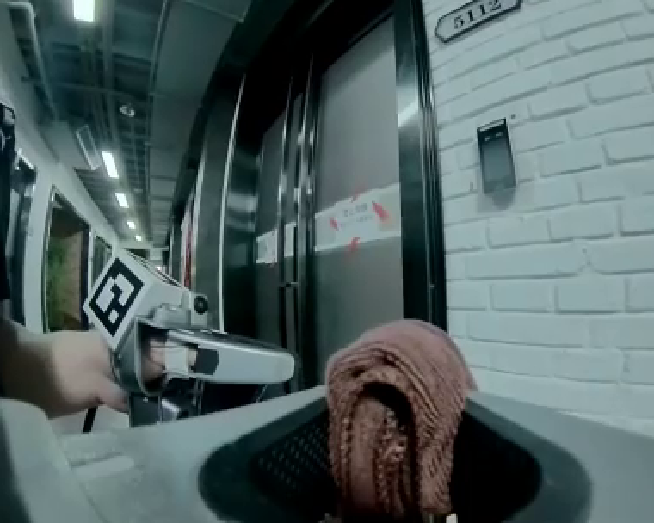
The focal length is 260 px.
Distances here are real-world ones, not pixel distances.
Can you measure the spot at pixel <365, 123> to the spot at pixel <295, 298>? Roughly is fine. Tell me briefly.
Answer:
Best guess: 0.93 m.
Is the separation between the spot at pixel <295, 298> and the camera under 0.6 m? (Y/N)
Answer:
N.
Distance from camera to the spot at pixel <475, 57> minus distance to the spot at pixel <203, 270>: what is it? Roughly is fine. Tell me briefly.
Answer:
About -1.75 m.
